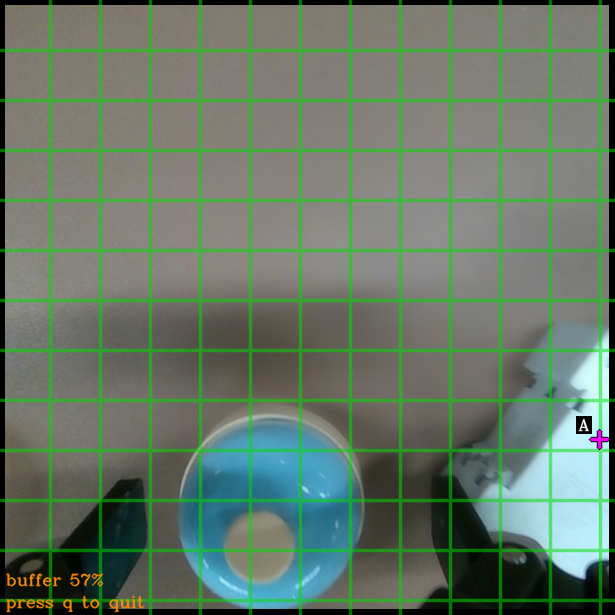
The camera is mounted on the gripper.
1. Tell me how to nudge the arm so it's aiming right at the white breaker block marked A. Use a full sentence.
In the wrist camera view, aligning the jaws with the white breaker block marked A takes a move of 9 cm right and 3 cm up.
